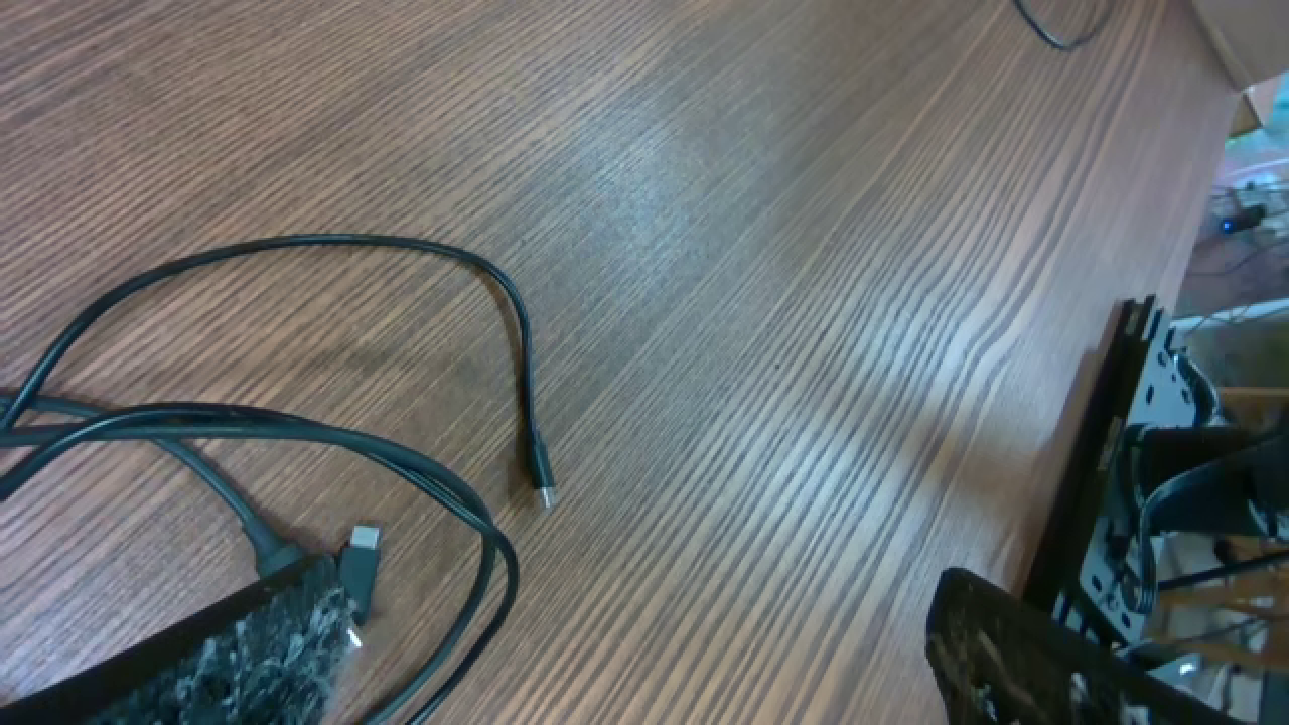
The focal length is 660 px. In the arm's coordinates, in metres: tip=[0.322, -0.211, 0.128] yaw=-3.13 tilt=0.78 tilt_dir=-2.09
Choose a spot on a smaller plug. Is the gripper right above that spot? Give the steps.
Smaller plug: at (359, 554)
Spot straight below the gripper: (447, 535)
Offset right in the picture ≈ -0.027 m
Offset up in the picture ≈ -0.005 m
Picture right, in the arm's axes = (cos(yaw), sin(yaw)) = (cos(-3.13), sin(-3.13)) = (-1.000, -0.012)
Picture up, in the arm's axes = (-sin(yaw), cos(yaw)) = (0.012, -1.000)
Move = offset right × picture right + offset up × picture up = -0.027 × (-1.000, -0.012) + (-0.005) × (0.012, -1.000) = (0.027, 0.005) m
New position = tip + move = (0.322, -0.211) + (0.027, 0.005) = (0.349, -0.206) m
Length of the move = √(0.027² + 0.005²) = 0.027 m
Lined up (within 0.02 m)? 0.027 ≥ 0.02, so no
